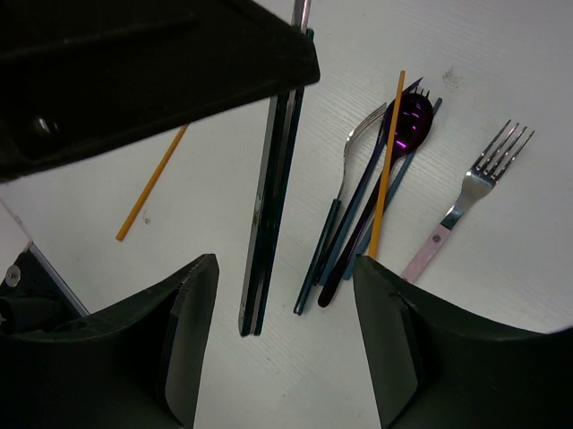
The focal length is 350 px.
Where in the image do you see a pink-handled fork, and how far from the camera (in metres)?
[466, 206], 0.296 metres

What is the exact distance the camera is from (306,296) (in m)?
0.328

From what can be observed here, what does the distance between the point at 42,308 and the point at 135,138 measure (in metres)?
0.432

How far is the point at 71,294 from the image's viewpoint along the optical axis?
17.42 inches

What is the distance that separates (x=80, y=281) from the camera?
17.28 inches

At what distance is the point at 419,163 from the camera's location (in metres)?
0.317

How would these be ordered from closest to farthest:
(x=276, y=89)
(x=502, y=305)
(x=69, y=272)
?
(x=276, y=89), (x=502, y=305), (x=69, y=272)

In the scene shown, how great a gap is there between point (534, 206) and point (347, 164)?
0.519 ft

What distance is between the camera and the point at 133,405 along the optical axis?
7.0cm

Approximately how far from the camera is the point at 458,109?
1.023 ft

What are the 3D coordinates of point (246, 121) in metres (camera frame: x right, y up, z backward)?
(-0.040, 0.100, -0.387)

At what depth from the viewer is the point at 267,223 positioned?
0.131 m

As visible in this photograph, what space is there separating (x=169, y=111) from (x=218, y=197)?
297 mm

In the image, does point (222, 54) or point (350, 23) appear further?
point (350, 23)

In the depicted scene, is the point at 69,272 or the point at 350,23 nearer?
the point at 350,23

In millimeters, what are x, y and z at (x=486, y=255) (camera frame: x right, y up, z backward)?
(167, -35, -288)

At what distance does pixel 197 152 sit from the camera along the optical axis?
40.5 centimetres

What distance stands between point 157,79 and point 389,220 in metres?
0.267
